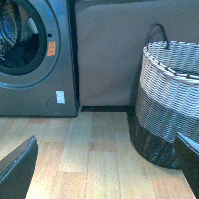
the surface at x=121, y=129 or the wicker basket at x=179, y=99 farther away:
the surface at x=121, y=129
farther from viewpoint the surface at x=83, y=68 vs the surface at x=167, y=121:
the surface at x=83, y=68
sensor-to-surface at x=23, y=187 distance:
8.0 cm
